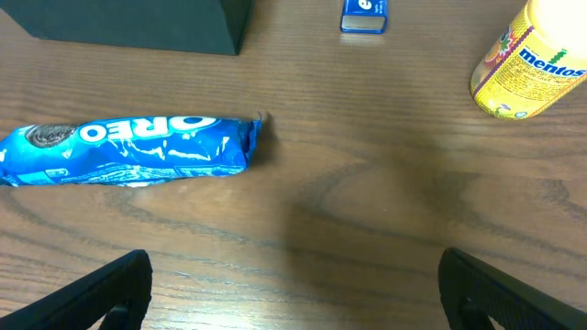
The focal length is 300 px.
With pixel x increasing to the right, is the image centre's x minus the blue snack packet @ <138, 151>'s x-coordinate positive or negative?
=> positive
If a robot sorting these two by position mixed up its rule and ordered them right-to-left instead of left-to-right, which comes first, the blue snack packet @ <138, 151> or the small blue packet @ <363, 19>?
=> the small blue packet
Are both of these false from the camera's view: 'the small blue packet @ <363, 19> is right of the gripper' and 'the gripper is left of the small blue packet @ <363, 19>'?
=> no
